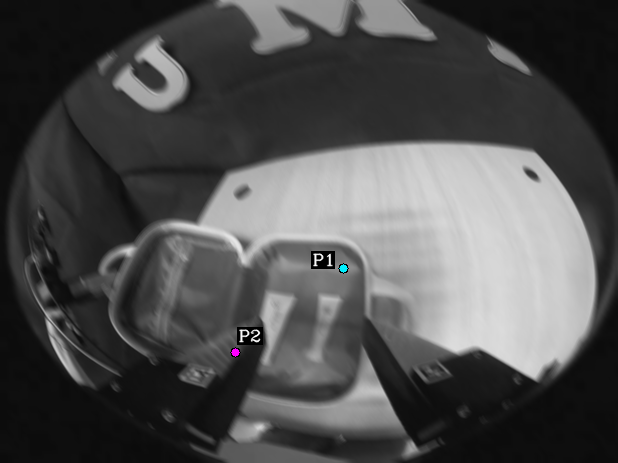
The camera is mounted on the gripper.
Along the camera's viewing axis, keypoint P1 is 34.3 centimeters out.
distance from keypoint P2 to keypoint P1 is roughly 27.0 centimeters
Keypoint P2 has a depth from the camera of 9.2 centimeters.
